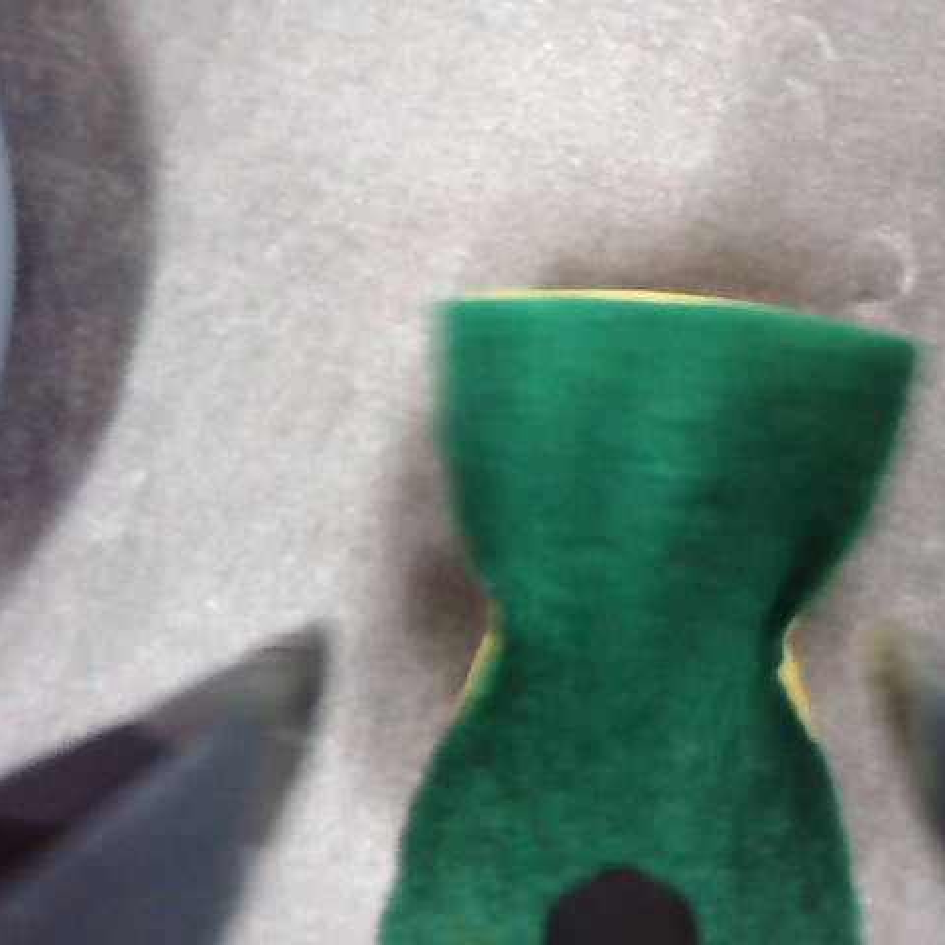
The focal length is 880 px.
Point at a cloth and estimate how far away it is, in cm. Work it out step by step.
Location: (660, 512)
Edge pixels: (626, 869), (681, 299)
Span in pixels = sqrt((681 - 626)^2 + (869 - 299)^2) = 573 px
Real span ≈ 7.6 cm
Distance from the camera = focal length * real span / span in pixels = 880 * 7.6 / 573 = 11.7 cm
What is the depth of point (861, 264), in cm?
15.3
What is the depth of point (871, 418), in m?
0.120
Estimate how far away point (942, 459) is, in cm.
15.2
